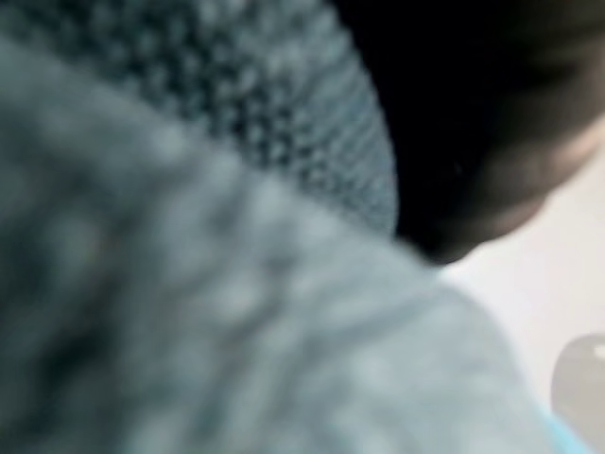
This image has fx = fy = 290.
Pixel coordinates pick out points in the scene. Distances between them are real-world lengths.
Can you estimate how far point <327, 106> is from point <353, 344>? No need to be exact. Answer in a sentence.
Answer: It's about 5 cm.
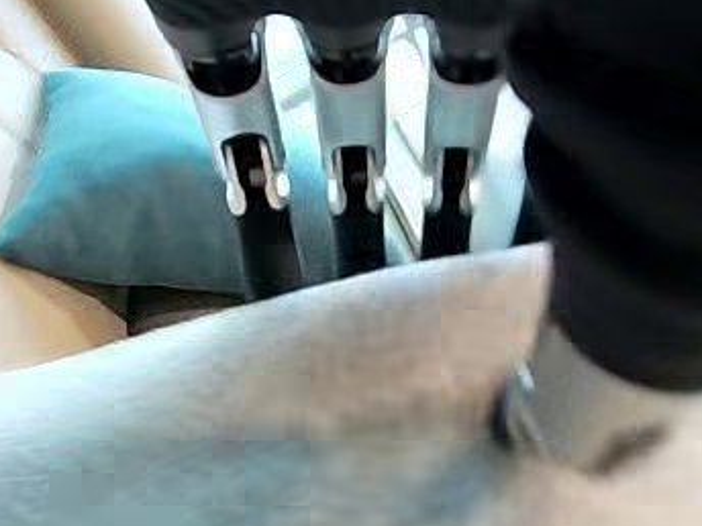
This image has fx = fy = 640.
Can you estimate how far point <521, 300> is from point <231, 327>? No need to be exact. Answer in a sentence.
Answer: It's about 5 cm.
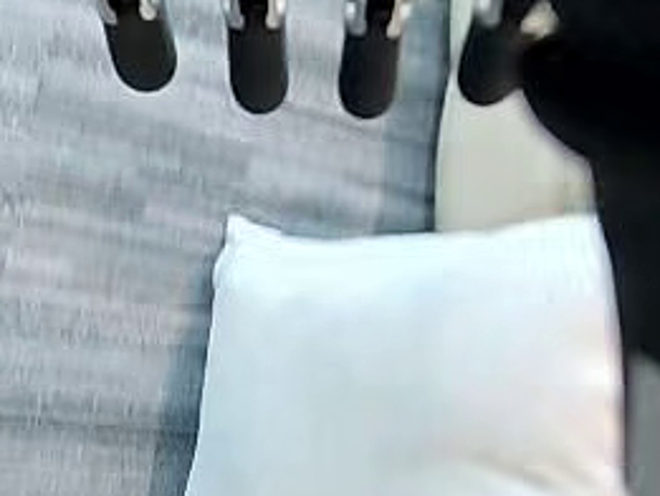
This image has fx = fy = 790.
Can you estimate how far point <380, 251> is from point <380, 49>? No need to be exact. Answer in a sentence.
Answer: It's about 41 cm.
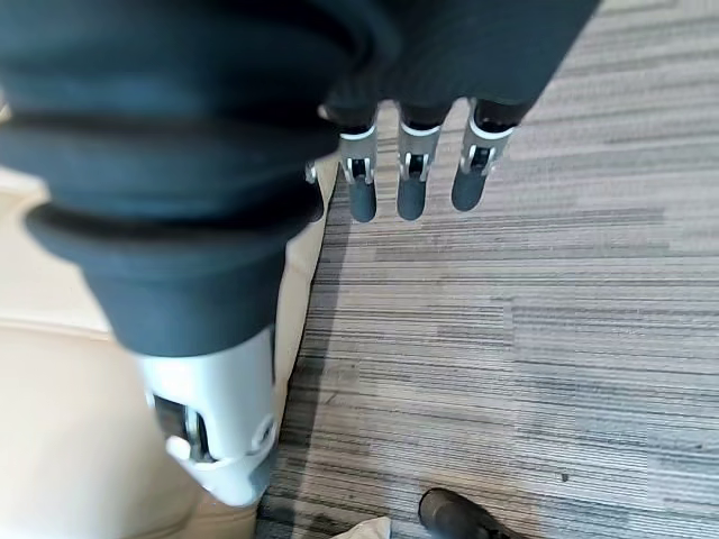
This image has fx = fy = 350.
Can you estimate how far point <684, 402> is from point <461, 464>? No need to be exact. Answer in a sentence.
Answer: It's about 32 cm.
